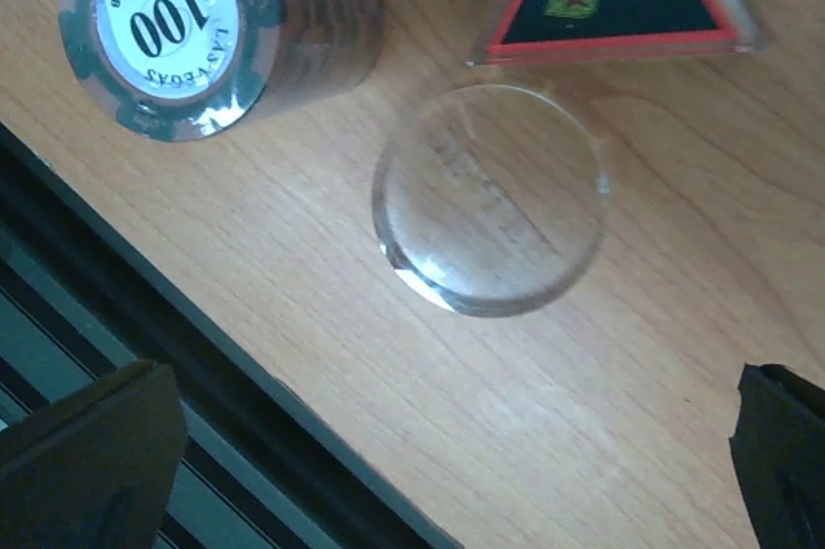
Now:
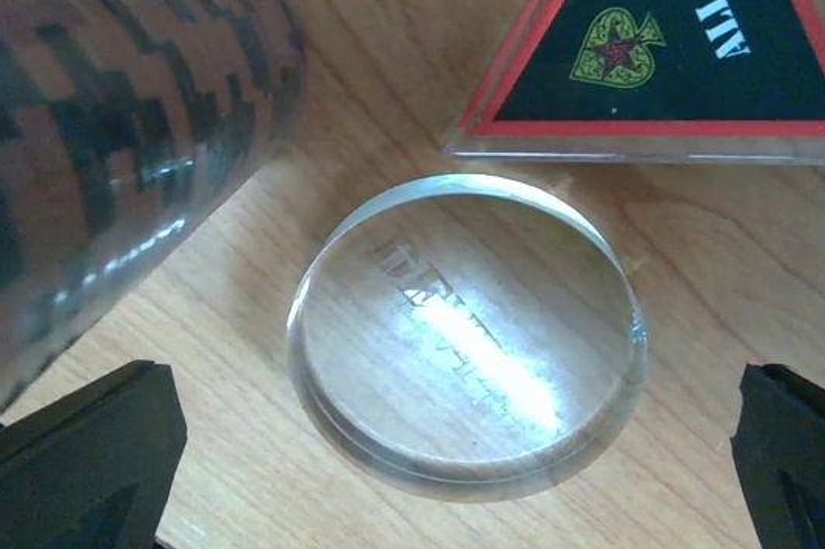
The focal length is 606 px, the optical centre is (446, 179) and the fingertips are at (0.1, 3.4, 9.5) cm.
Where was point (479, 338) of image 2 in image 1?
[499, 197]
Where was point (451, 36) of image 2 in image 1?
out of view
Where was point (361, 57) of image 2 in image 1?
[417, 12]
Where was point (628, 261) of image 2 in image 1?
[596, 140]
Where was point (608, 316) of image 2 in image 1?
[584, 176]
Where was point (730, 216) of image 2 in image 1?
[660, 104]
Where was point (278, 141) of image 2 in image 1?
[366, 68]
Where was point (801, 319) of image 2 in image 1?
[719, 177]
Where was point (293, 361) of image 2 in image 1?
[376, 217]
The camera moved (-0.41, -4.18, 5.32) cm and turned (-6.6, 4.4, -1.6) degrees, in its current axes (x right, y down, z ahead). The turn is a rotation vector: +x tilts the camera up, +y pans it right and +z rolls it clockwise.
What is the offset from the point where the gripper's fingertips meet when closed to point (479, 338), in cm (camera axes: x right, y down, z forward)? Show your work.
Match in image 1: (499, 197)
Lens distortion: small
Without the rotation = (499, 197) rotated by (6.6, -4.4, 1.6) degrees = (453, 128)
Shift in y = 128 − 338 = -210 px
Pixels from centre = 128 − 179 = -51 px
Depth = (focal length × move down − pixels from centre × move ahead) / shift = (606 × (-4.18) − (-51) × 5.32) / (-210) = (-2533.08 − (-271.32)) / (-210) = -2261.76 / (-210) = 10.8 cm
Right of the camera = (x − centre x) × depth / focal length = (479 − 446) × 10.8 / 606 = 0.6 cm
Down from the camera = (y − centre y) × depth / focal length = (338 − 179) × 10.8 / 606 = 2.8 cm
From the fingertips = (right, down, depth) − fingertips = (0.6, 2.8, 10.8) − (0.1, 3.4, 9.5) = (0.5, -0.6, 1.3) cm
Between the fingers? maybe
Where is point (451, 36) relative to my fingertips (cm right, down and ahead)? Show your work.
Match in image 1: out of view, so can't triangulate
Depth by eye ≈ 9.5 cm
Right of the camera = (x − centre x) × depth / focal length = (451 − 446) × 9.5 / 606 = 0.1 cm
Down from the camera = (y − centre y) × depth / focal length = (36 − 179) × 9.5 / 606 = -2.2 cm
From the fingertips = (right, down, depth) − fingertips = (0.1, -2.2, 9.5) − (0.1, 3.4, 9.5) = (0.0, -5.6, 0.0) cm
Between the fingers? no
